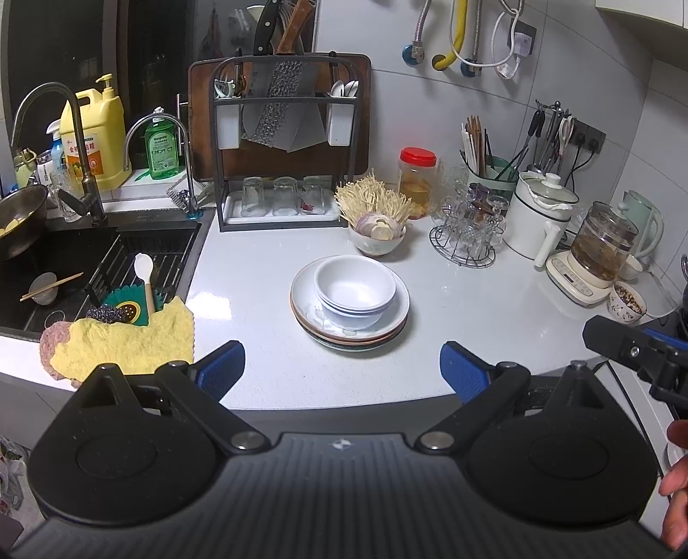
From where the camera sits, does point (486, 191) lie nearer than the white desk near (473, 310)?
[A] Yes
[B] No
B
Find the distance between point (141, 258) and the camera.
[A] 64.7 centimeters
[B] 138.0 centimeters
A
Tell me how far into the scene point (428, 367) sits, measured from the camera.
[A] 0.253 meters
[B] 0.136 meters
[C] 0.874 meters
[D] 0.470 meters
D
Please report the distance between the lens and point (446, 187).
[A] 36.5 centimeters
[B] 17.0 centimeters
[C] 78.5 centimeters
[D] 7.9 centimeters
C
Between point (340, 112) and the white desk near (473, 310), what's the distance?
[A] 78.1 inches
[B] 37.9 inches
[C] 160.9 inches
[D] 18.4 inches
D
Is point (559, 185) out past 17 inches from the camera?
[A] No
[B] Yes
B
